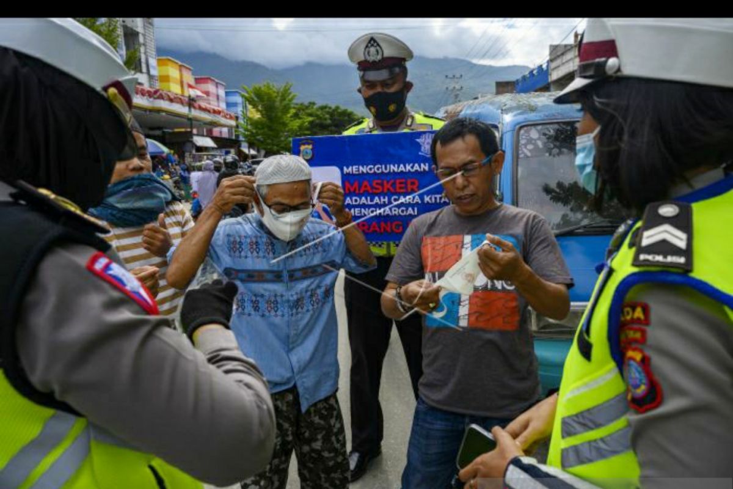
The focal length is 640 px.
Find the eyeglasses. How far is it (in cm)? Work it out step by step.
Location: (463, 169)
Endpoints: (437, 176), (495, 153)
Span in the image = sqrt((495 - 437)^2 + (176 - 153)^2) = 62 px
True span: about 16.0 cm
Depth = focal length * true span / span in the image = 640 * 16.0 / 62 = 165.2 cm
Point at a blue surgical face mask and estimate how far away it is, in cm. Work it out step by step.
Location: (586, 160)
Endpoints: (586, 134), (589, 191)
Span in the image = sqrt((589 - 586)^2 + (191 - 134)^2) = 57 px
True span: about 9.7 cm
Depth = focal length * true span / span in the image = 640 * 9.7 / 57 = 108.9 cm
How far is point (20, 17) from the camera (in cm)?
86.4
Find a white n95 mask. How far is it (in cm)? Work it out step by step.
Location: (284, 221)
Endpoints: (262, 216), (305, 226)
Span in the image = sqrt((305 - 262)^2 + (226 - 216)^2) = 44 px
True span: about 11.7 cm
Depth = focal length * true span / span in the image = 640 * 11.7 / 44 = 170.2 cm
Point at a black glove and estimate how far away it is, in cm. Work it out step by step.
Location: (207, 305)
Endpoints: (182, 324), (236, 285)
Span in the image = sqrt((236 - 182)^2 + (324 - 285)^2) = 67 px
True span: about 10.9 cm
Depth = focal length * true span / span in the image = 640 * 10.9 / 67 = 104.1 cm
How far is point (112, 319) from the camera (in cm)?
81.9
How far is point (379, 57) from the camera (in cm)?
232.5
